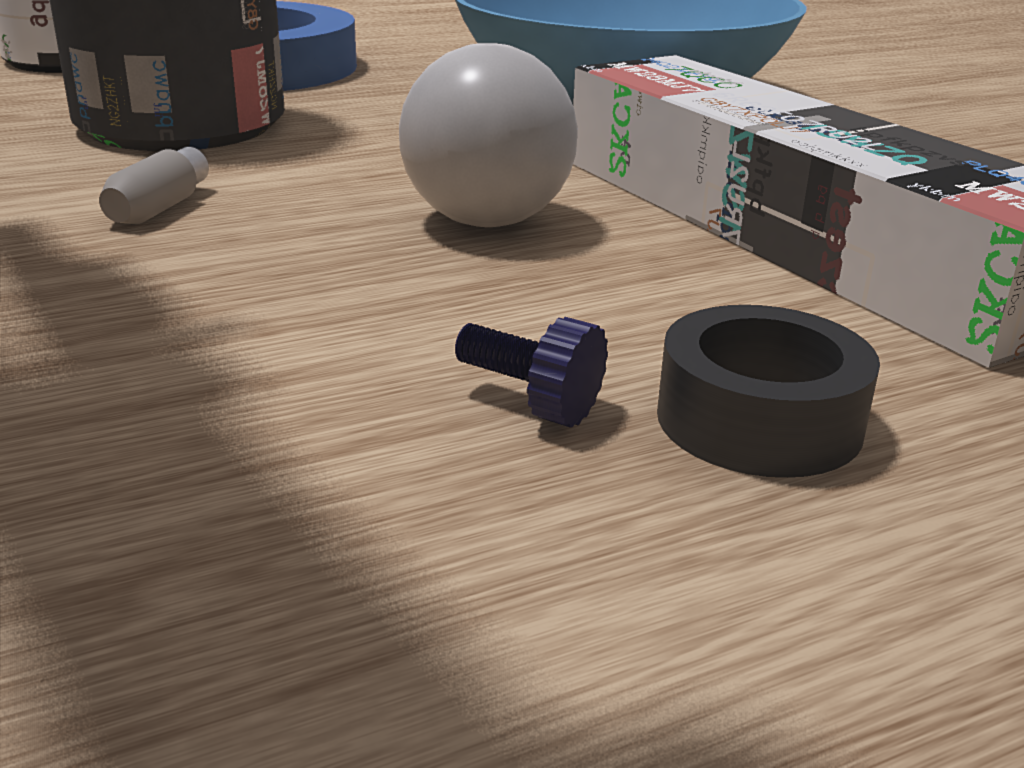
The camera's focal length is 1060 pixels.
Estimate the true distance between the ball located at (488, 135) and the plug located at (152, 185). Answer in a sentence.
As the crow flies, the ball located at (488, 135) to the plug located at (152, 185) is 11.3 cm.

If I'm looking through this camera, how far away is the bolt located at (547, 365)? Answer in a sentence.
The distance from the camera to the bolt located at (547, 365) comes out to 23.2 cm.

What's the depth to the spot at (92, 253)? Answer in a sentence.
From the viewpoint of this photo, the spot at (92, 253) is 32.8 cm away.

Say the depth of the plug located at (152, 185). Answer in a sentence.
The distance between the lens and the plug located at (152, 185) is 34.6 cm.

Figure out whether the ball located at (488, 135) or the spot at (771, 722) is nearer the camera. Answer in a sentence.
For the spot at (771, 722) versus the ball located at (488, 135), closer to the camera is the spot at (771, 722).

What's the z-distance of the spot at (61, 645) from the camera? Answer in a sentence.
The distance from the camera to the spot at (61, 645) is 17.8 cm.

